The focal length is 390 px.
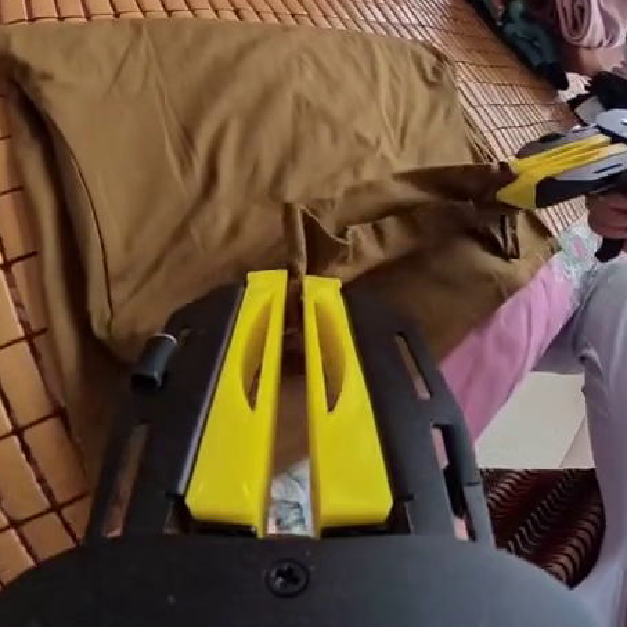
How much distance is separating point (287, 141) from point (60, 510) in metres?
0.326

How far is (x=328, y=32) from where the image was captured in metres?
0.389

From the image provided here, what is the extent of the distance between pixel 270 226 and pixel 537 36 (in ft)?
2.978

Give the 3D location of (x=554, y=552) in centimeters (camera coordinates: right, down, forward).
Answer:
(32.4, 33.2, 41.8)

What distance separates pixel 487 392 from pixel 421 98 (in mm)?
364

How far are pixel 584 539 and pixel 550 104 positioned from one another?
2.912 ft

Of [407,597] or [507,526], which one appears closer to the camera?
[407,597]

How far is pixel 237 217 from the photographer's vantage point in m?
0.283

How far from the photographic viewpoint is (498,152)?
0.516 metres

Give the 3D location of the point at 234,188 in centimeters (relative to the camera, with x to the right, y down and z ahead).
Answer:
(-6.2, -9.6, 28.9)

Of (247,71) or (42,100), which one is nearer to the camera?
(42,100)

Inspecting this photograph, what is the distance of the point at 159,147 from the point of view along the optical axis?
0.873 feet

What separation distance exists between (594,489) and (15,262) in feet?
2.498

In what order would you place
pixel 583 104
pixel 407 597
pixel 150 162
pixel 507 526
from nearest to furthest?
1. pixel 407 597
2. pixel 150 162
3. pixel 507 526
4. pixel 583 104

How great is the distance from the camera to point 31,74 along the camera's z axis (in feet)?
0.671

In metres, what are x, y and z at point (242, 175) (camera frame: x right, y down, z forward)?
(-0.057, -0.110, 0.296)

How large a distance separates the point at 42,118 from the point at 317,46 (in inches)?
11.93

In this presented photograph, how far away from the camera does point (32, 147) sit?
21.4cm

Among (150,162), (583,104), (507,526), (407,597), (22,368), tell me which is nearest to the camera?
(407,597)

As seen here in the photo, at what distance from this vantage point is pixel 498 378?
38.2 centimetres

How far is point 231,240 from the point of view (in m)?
0.276

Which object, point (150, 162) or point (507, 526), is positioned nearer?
point (150, 162)

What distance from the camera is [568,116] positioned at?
77.7 centimetres
